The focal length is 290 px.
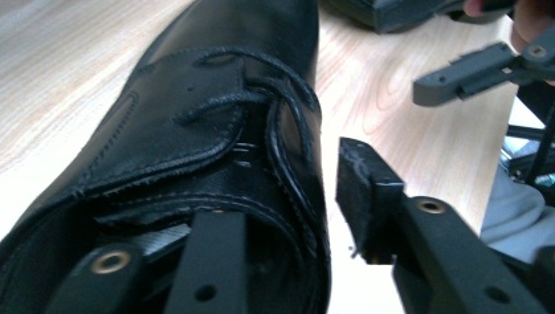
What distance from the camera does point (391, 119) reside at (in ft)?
0.776

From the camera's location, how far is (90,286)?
2.07 inches

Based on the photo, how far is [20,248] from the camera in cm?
6.2

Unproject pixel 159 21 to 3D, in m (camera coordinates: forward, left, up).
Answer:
(0.191, 0.079, 0.090)

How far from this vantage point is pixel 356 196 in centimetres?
8.4

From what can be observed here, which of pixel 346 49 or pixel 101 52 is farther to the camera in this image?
pixel 346 49

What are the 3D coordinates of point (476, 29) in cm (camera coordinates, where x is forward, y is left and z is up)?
(33.1, -23.1, 14.8)

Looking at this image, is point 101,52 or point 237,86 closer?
point 237,86

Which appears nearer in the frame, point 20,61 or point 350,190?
point 350,190

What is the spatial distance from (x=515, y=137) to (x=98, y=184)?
1.520m

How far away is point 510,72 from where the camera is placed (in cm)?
13.3

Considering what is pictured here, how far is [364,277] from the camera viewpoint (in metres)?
0.185

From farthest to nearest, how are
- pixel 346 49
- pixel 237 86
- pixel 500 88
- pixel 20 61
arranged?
pixel 500 88
pixel 346 49
pixel 20 61
pixel 237 86

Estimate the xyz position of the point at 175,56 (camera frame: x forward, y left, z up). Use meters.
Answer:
(0.106, 0.038, 0.037)

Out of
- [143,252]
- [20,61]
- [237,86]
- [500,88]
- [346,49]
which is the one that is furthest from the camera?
[500,88]

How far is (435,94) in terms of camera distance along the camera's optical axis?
13.5 centimetres

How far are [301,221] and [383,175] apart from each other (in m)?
0.025

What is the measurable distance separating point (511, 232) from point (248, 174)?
0.904 ft

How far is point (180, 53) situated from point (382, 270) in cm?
17.7

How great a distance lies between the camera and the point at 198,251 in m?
0.058

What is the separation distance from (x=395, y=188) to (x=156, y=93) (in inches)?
2.94

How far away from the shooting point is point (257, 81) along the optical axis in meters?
0.089

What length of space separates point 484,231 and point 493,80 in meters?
0.167
